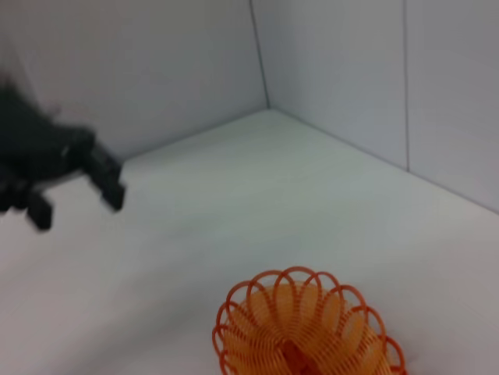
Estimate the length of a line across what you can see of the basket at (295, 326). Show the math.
True span ≈ 15.3 cm
Opposite edges: (217, 321), (381, 321)
Apparent span = 381 - 217 = 164 px
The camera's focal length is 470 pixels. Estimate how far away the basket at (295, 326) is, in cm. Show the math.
Depth = focal length × true span / apparent span = 470 × 15.3 / 164 = 43.8 cm
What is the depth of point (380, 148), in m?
0.66
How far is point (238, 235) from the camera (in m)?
0.58
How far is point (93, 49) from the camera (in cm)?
78.6
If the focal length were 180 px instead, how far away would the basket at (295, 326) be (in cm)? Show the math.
Depth = focal length × true span / apparent span = 180 × 15.3 / 164 = 16.8 cm
